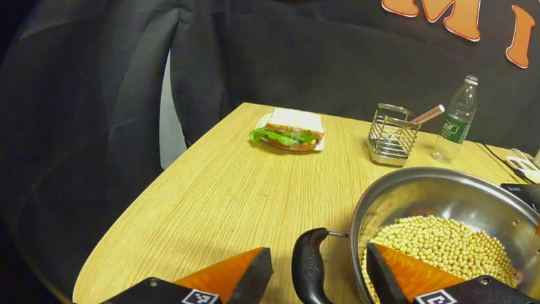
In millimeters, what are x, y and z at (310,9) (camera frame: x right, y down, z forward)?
(96, -487, 531)

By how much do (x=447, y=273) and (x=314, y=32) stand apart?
70.3cm

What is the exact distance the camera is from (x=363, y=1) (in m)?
0.46

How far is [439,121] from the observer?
22.03 inches

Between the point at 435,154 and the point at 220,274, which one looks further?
the point at 435,154

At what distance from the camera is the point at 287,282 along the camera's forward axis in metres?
0.18

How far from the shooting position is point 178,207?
0.25 m

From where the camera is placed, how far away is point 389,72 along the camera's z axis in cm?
55.4

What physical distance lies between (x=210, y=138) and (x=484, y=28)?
85.8 cm

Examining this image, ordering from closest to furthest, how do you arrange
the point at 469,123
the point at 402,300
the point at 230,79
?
the point at 402,300 < the point at 469,123 < the point at 230,79

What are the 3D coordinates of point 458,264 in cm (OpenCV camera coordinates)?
(20.2, 15.6, 15.0)

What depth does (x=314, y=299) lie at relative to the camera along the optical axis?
0.10 meters

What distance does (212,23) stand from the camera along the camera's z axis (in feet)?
1.99

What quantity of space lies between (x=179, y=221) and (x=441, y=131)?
54.1 cm

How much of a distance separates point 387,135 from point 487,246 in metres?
0.32

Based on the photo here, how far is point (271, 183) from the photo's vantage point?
1.069 feet

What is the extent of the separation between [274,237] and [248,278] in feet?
0.47

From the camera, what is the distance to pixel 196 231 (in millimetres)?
226

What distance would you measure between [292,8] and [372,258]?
28.09 inches

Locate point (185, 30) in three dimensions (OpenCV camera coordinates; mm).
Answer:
(-287, -413, 557)

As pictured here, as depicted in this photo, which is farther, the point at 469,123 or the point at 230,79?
the point at 230,79

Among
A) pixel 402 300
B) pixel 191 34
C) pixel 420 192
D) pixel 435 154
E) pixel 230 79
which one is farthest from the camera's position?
pixel 230 79

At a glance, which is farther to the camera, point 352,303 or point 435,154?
point 435,154
